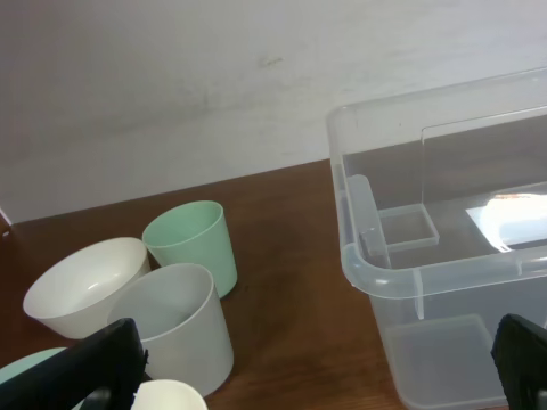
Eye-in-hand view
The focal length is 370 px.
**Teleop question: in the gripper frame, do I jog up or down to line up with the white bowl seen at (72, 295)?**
Down

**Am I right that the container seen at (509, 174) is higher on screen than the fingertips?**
Yes

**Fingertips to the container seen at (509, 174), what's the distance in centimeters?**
Approx. 39.4 cm

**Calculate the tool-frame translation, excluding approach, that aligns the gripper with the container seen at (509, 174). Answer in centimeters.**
21.3 cm right; 8.1 cm down

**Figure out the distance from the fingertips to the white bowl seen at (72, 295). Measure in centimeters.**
Approx. 41.1 cm

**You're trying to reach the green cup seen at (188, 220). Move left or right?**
Left

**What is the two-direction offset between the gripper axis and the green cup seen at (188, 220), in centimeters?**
13.7 cm left; 10.6 cm down

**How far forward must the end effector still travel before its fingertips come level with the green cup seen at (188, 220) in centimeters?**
Approx. 26.0 cm

